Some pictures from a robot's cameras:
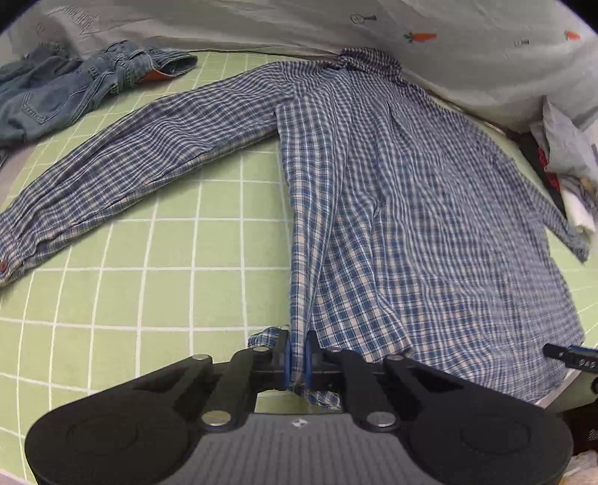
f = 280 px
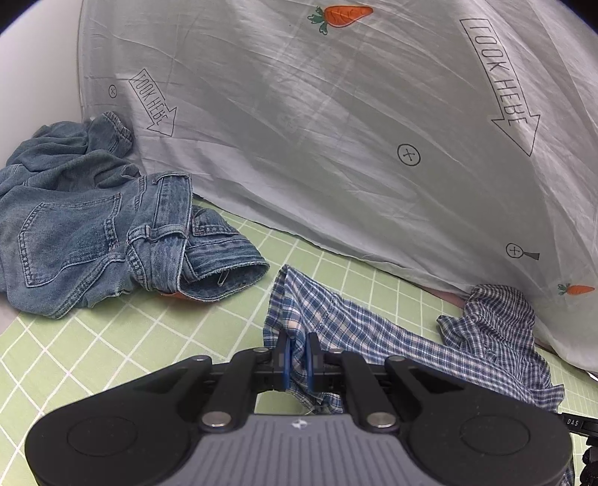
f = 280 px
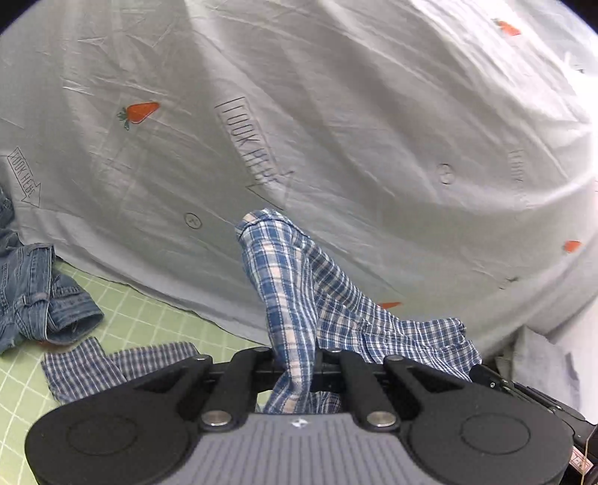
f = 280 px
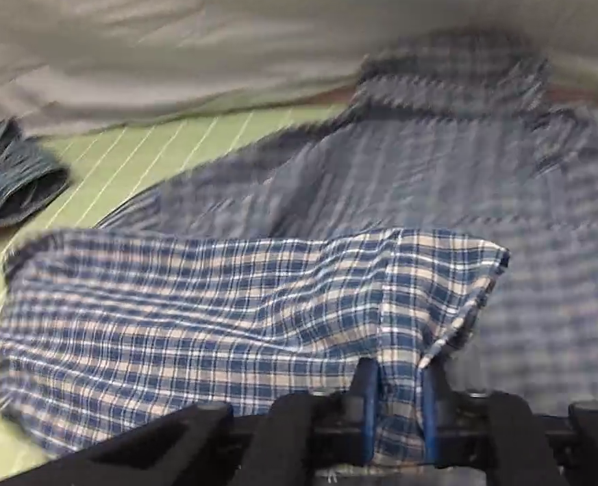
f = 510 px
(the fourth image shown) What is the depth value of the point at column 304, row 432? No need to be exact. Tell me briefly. 82mm from the camera.
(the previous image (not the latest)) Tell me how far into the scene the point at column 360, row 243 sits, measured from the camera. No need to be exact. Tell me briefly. Maybe 383mm.
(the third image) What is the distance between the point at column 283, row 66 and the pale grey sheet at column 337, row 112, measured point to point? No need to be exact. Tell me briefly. Estimated: 79mm.
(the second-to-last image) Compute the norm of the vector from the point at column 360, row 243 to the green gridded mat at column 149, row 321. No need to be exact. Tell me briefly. My estimate is 331mm.
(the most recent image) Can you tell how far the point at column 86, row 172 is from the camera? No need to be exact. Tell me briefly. That's 473mm.
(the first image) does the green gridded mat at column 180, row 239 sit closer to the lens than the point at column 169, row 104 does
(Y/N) Y.
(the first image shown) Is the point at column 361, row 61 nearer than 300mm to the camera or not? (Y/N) N.
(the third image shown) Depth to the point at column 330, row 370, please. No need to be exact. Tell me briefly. Looks like 103mm.
